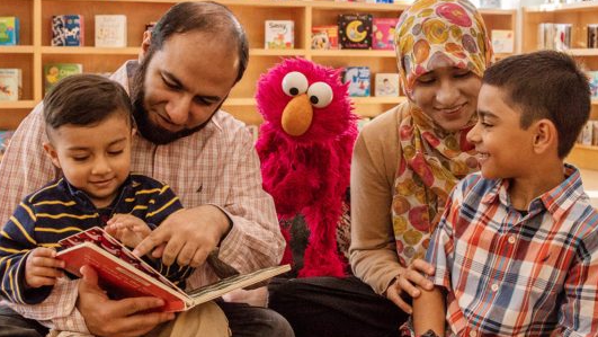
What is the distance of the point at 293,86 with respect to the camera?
7.83ft

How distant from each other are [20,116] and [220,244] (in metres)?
4.62

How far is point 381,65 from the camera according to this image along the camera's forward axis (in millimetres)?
6886

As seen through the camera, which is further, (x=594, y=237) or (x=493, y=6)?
(x=493, y=6)

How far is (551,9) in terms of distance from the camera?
22.6ft

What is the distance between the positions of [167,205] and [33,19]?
4.53 meters

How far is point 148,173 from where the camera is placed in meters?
1.72

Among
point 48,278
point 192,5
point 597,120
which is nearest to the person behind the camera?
point 48,278

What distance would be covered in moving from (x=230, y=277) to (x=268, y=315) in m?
0.17

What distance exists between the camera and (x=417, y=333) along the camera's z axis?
5.01ft

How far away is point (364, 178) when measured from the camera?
1871 mm

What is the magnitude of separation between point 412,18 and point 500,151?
1.85 ft

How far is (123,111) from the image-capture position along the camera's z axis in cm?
151

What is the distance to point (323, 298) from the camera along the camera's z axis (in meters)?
1.84

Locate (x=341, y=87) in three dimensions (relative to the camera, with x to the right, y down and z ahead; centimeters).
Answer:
(12, -23, 246)

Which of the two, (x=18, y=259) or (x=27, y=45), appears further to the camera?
(x=27, y=45)

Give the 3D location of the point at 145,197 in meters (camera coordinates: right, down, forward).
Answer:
(-0.28, 0.05, 1.55)

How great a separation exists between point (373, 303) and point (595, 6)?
5279 mm

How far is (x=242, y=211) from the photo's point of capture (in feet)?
5.66

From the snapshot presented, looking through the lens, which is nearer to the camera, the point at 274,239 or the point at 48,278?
the point at 48,278

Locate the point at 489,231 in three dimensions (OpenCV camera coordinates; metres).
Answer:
(0.33, 0.11, 1.48)

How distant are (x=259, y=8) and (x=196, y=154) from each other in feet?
15.8

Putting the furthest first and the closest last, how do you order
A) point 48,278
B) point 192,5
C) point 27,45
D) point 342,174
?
point 27,45
point 342,174
point 192,5
point 48,278
